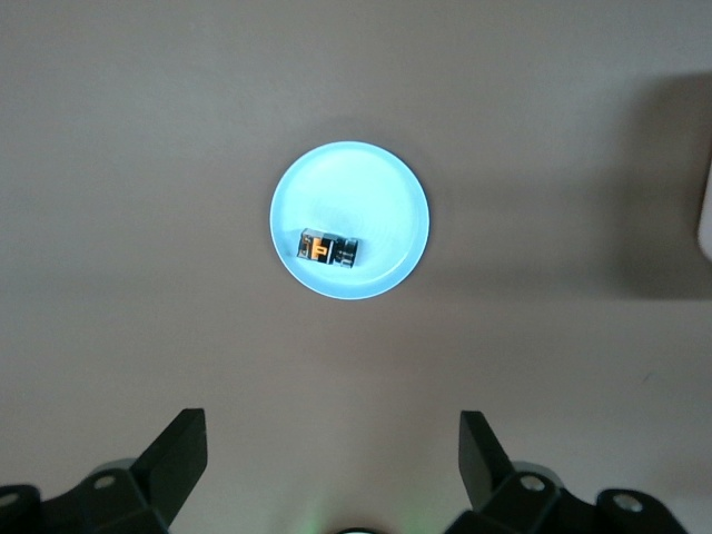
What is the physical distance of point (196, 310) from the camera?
56.3 cm

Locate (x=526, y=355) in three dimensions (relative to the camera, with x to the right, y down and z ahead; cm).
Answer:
(21.8, 10.9, 55.9)

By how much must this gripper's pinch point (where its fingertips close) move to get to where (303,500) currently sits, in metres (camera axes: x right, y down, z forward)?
(-0.074, 0.280, 0.479)

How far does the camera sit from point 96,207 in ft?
1.738

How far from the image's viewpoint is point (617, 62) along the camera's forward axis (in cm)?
45.8

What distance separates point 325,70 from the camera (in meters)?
0.474

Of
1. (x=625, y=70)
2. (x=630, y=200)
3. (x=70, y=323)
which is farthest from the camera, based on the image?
(x=70, y=323)

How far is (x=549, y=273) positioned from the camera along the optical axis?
52.8 centimetres

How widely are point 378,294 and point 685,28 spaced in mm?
430

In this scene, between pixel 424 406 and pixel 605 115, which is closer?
pixel 605 115

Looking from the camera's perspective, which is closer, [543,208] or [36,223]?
[543,208]

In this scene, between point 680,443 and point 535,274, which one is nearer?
point 535,274

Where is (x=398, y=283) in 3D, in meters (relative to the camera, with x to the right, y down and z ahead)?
(0.047, 0.014, 0.518)

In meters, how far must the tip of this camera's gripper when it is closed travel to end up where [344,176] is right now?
0.381

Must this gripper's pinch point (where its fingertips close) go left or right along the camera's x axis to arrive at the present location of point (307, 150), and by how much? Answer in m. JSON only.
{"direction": "left", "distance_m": 0.050}

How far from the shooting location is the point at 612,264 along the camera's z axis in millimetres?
521

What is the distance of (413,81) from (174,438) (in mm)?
447

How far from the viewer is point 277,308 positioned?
1.827ft

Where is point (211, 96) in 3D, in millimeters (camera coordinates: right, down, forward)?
(-168, -199, 487)

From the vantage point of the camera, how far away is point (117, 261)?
549 mm

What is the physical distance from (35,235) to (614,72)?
2.342 feet

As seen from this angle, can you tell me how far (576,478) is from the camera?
2.002ft

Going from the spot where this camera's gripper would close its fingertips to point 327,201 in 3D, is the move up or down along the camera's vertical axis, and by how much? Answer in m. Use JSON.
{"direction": "up", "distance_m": 0.145}

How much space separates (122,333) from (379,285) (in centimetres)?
35.3

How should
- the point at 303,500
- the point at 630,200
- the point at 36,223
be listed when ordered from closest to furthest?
the point at 630,200 < the point at 36,223 < the point at 303,500

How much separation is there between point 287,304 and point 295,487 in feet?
0.956

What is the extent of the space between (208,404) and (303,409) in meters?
0.134
